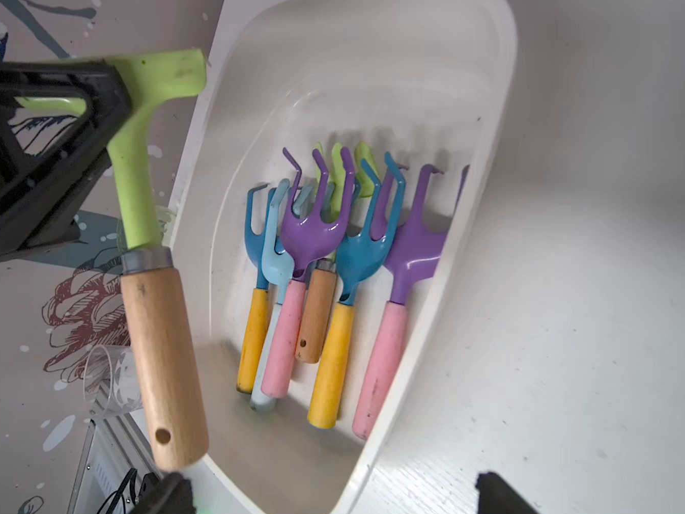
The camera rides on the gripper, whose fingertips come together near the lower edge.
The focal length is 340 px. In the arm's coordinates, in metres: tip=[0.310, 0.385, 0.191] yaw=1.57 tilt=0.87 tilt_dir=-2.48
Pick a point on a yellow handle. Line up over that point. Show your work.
Yellow handle: at (328, 387)
Going straight down, the gripper lands at: (479, 414)
Offset right in the picture ~ -0.111 m
Offset up in the picture ~ 0.014 m
Picture right, in the arm's axes = (cos(yaw), sin(yaw)) = (cos(1.57), sin(1.57)) = (0.001, 1.000)
Picture up, in the arm's axes = (-sin(yaw), cos(yaw)) = (-1.000, 0.001)
Move = offset right * picture right + offset up * picture up = -0.111 * (0.001, 1.000) + 0.014 * (-1.000, 0.001) = (-0.014, -0.111) m
Goal = tip + move = (0.310, 0.385) + (-0.014, -0.111) = (0.296, 0.274) m
Distance to move = sqrt((-0.014)**2 + (-0.111)**2) = 0.112 m
Lined up already (within 0.02 m)? 0.112 >= 0.02, so no
